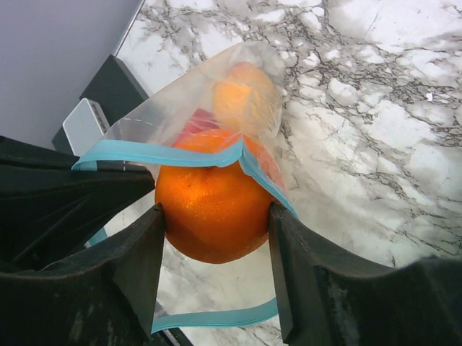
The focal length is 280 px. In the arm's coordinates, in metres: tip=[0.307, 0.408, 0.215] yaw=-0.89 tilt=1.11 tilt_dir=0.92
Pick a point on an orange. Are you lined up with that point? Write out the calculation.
Orange: at (215, 207)
Going straight down, the gripper lands at: (222, 212)
Error right in the image ≈ 0.006 m, ignoring height (the point only appears left of the landing spot because of the viewpoint)
Error up in the image ≈ 0.001 m
Image right, in the arm's axes = (cos(yaw), sin(yaw)) = (cos(-0.89), sin(-0.89)) = (0.629, -0.777)
Image up, in the arm's axes = (-sin(yaw), cos(yaw)) = (0.777, 0.629)
Move = error right × image right + error up × image up = 0.006 × (0.629, -0.777) + 0.001 × (0.777, 0.629) = (0.005, -0.004) m
Goal = tip + move = (0.307, 0.408) + (0.005, -0.004) = (0.312, 0.404) m
Length of the move = √(0.005² + (-0.004)²) = 0.006 m
Lined up (within 0.02 m)? 0.006 < 0.02, so yes
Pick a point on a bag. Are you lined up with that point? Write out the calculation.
Bag: at (209, 300)
Going straight down, the gripper lands at: (222, 212)
Error right in the image ≈ -0.131 m
Error up in the image ≈ -0.100 m
Image right, in the arm's axes = (cos(yaw), sin(yaw)) = (cos(-0.89), sin(-0.89)) = (0.629, -0.777)
Image up, in the arm's axes = (-sin(yaw), cos(yaw)) = (0.777, 0.629)
Move = error right × image right + error up × image up = -0.131 × (0.629, -0.777) + (-0.100) × (0.777, 0.629) = (-0.160, 0.039) m
Goal = tip + move = (0.307, 0.408) + (-0.160, 0.039) = (0.147, 0.447) m
Length of the move = √((-0.160)² + 0.039²) = 0.165 m
Lined up (within 0.02 m)? 0.165 ≥ 0.02, so no
